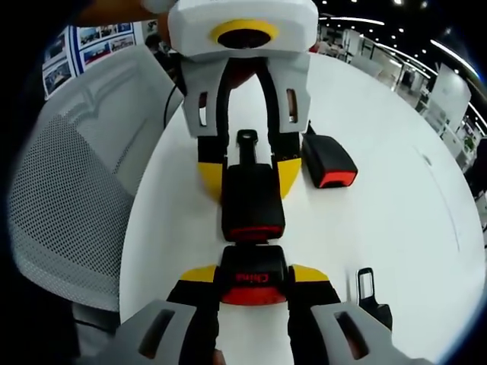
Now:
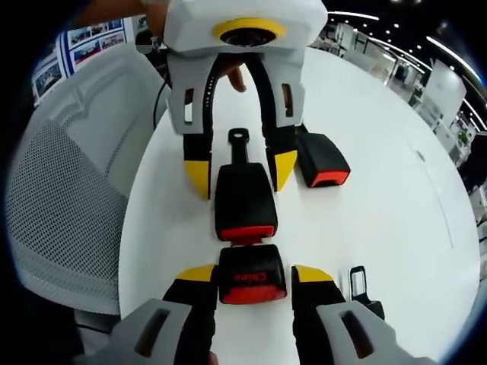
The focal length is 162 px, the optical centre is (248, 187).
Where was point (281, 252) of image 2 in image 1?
[286, 254]
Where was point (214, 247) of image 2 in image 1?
[218, 247]
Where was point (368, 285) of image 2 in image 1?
[375, 287]
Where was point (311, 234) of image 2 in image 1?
[319, 235]
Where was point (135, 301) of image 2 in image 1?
[138, 300]
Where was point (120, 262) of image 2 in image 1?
[124, 259]
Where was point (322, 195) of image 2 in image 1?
[329, 196]
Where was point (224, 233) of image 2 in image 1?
[231, 233]
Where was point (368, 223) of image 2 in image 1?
[376, 225]
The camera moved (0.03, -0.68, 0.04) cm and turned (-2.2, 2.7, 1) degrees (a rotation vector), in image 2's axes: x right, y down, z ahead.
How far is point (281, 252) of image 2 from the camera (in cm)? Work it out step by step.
Match in image 1: (286, 254)
Lens distortion: too large to triangulate
Depth by eye ≈ 14.2 cm
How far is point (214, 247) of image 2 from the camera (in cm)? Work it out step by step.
Match in image 1: (218, 247)
Lens distortion: small
With the camera's turn undone = (218, 247) rotated by (2.2, -2.7, -1) degrees = (211, 241)
Parallax in y = 241 − 247 = -6 px, too small to triangulate
Depth by eye ≈ 14.4 cm
